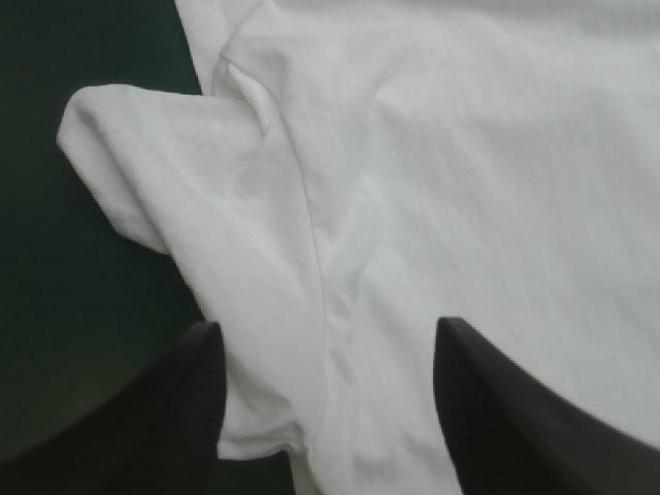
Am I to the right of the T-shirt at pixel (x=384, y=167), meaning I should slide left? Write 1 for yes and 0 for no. 0
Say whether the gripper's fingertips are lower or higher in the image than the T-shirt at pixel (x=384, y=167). lower
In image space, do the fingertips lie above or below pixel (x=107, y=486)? above
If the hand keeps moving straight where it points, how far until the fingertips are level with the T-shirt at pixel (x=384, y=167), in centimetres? 13.6
